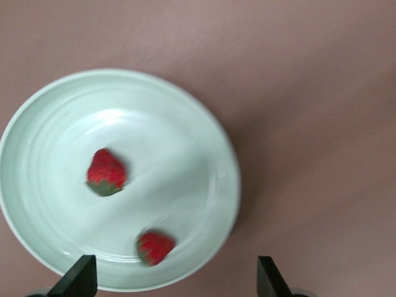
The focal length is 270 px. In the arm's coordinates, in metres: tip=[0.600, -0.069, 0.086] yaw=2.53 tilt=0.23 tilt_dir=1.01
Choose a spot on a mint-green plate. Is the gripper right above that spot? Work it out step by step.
Mint-green plate: pixel (199, 135)
Going straight down, the gripper lands at: (182, 198)
Gap right in the picture: about 0.017 m
Gap up in the picture: about 0.059 m
Picture right, in the arm's axes = (cos(yaw), sin(yaw)) = (cos(2.53), sin(2.53)) = (-0.819, 0.574)
Picture up, in the arm's axes = (-sin(yaw), cos(yaw)) = (-0.574, -0.819)
Move = gap right * picture right + gap up * picture up = 0.017 * (-0.819, 0.574) + 0.059 * (-0.574, -0.819) = (-0.048, -0.039) m
New position = tip + move = (0.600, -0.069) + (-0.048, -0.039) = (0.552, -0.108) m
Length of the move = sqrt((-0.048)^2 + (-0.039)^2) = 0.062 m
Lined up (within 0.02 m)? 0.062 >= 0.02, so no
